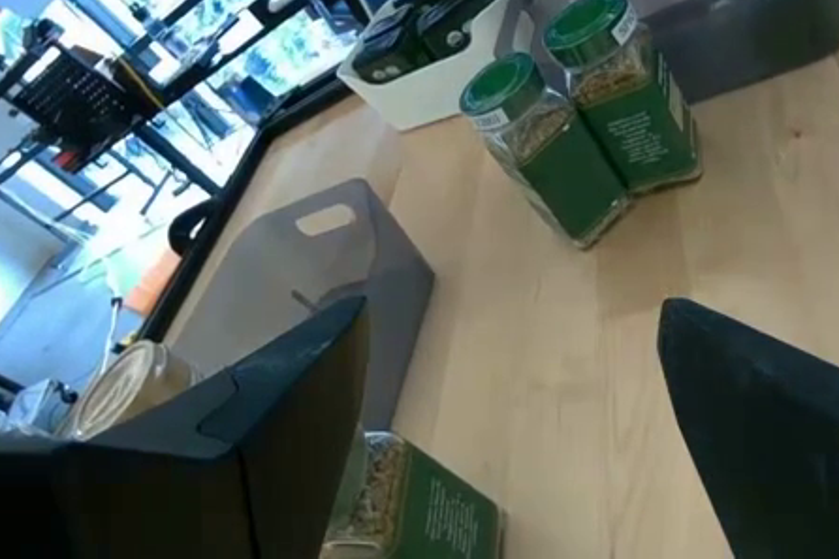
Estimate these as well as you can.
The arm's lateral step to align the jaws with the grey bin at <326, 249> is 0.10 m to the left.
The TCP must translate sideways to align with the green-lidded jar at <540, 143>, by 0.04 m to the right.
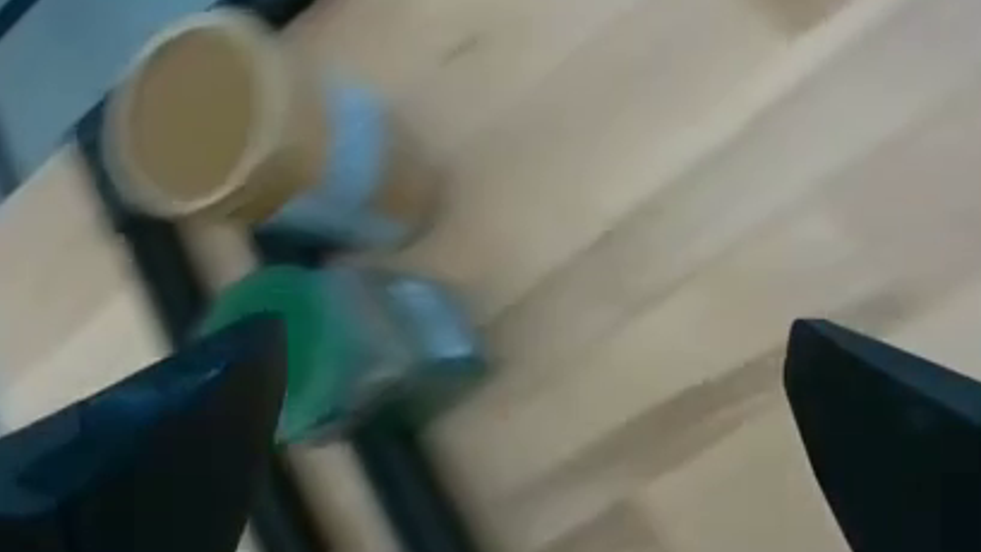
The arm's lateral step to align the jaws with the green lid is 0.05 m to the left.
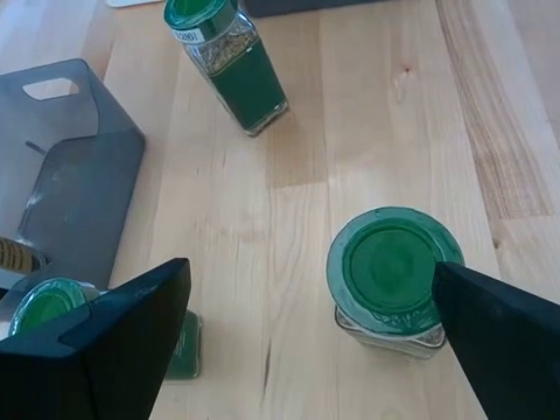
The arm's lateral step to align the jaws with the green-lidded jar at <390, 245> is 0.03 m to the right.
